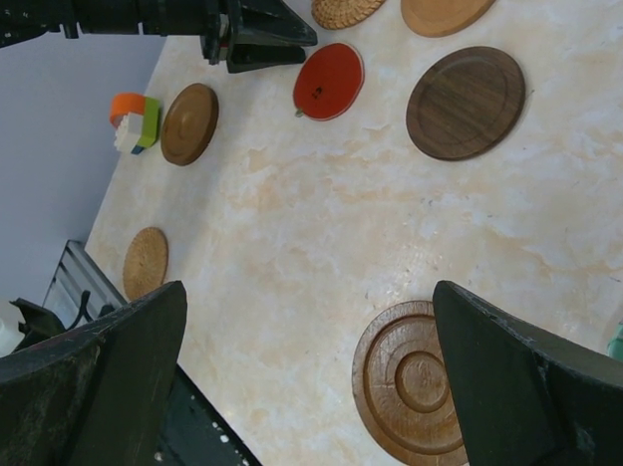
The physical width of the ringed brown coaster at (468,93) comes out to 8.9 centimeters.
